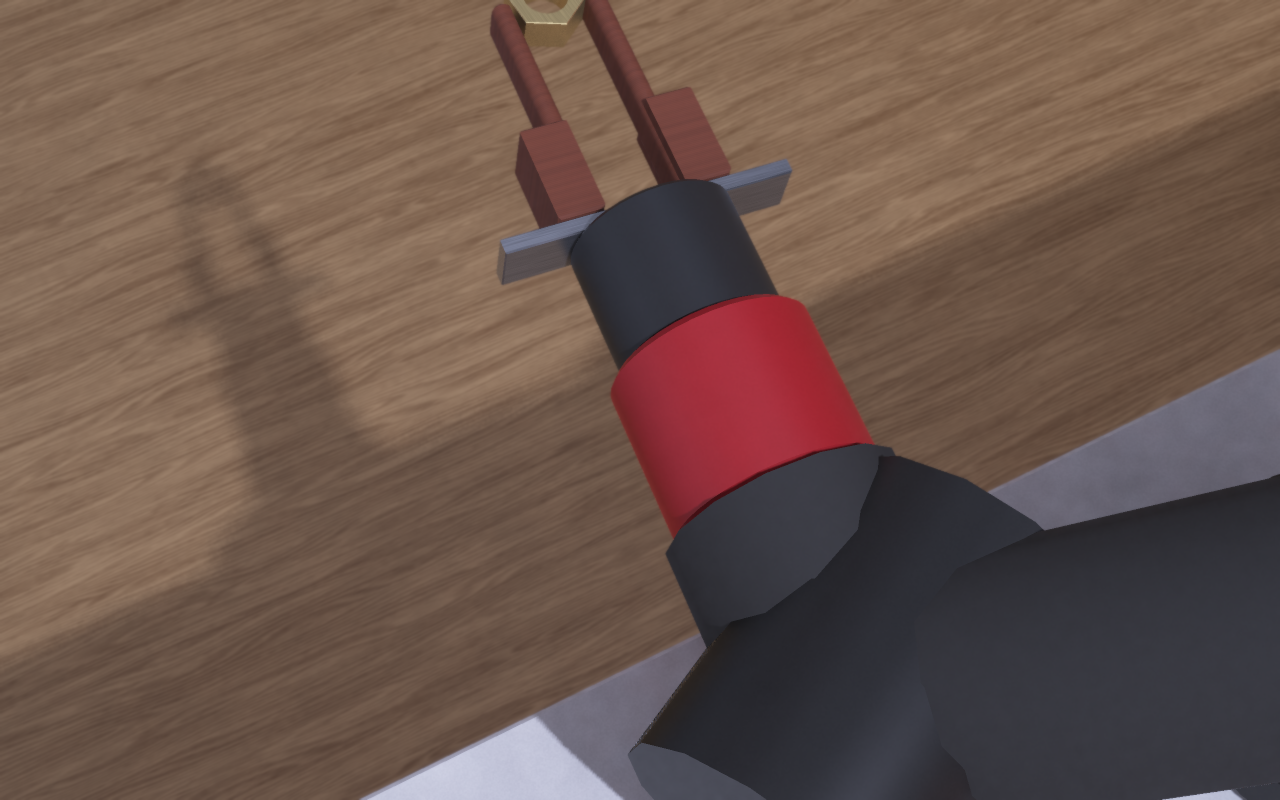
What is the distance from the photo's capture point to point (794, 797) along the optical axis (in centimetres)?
47.5

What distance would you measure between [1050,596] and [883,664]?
50 millimetres

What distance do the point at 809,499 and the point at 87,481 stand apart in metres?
1.280

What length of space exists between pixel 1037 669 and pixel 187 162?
4.987 feet

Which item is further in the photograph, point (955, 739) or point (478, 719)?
point (478, 719)

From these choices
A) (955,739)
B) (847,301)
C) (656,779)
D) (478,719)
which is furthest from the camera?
(847,301)

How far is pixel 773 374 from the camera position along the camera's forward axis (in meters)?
0.547

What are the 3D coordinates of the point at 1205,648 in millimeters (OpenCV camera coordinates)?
(145, 64, 451)

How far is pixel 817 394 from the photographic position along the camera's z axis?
549 mm

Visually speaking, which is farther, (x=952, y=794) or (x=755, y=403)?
(x=755, y=403)

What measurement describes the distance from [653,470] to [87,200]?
4.601 ft

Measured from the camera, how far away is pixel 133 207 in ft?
5.954

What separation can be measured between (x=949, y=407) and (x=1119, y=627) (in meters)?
1.249

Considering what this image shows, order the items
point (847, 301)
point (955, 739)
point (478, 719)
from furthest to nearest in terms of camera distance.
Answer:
point (847, 301), point (478, 719), point (955, 739)

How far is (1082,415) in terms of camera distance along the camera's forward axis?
1.695 metres

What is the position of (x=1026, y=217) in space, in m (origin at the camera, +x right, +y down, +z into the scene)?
(0.396, -0.187, 1.802)

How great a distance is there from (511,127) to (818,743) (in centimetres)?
144.1

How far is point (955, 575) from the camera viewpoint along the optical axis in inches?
19.86

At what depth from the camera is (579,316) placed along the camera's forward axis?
68.91 inches

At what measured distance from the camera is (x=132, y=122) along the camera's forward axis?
1.866m

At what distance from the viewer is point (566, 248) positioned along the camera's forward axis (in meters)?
0.596

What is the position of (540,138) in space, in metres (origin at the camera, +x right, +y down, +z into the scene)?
(-0.034, -0.090, 0.602)

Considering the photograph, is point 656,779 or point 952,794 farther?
point 656,779
